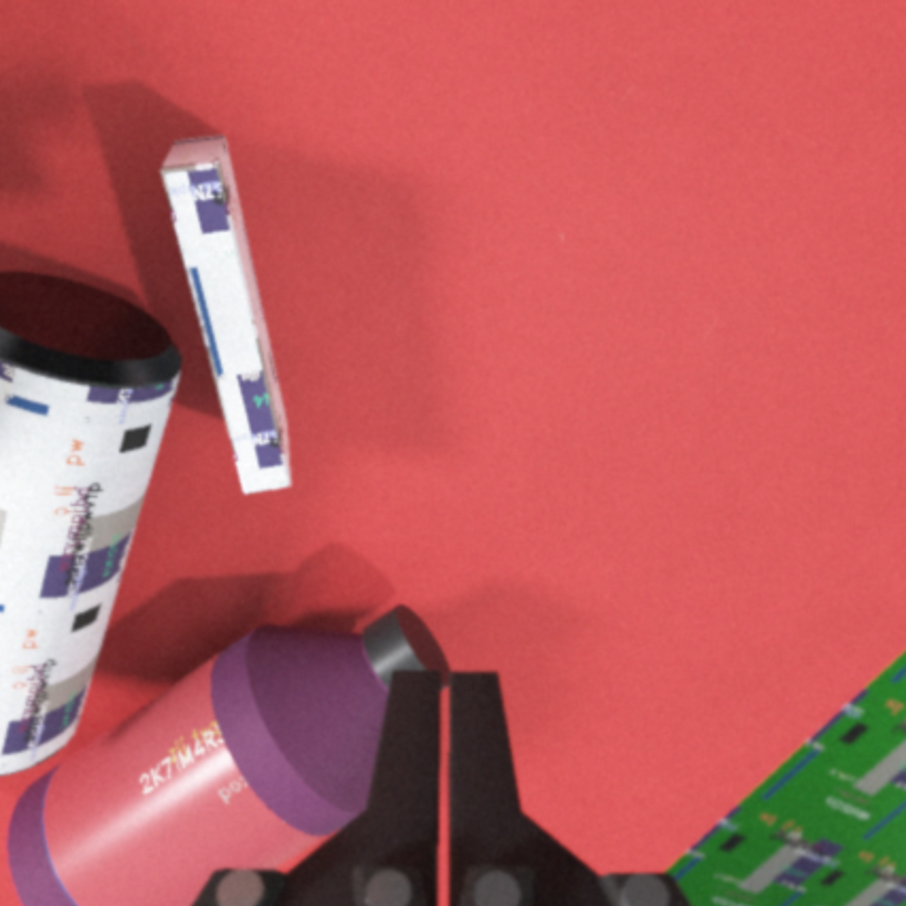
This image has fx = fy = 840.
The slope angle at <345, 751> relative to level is 38°.
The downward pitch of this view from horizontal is 59°.
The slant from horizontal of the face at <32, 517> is 8°.
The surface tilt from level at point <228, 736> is 54°.
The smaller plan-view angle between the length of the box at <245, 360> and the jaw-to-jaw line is 84°.
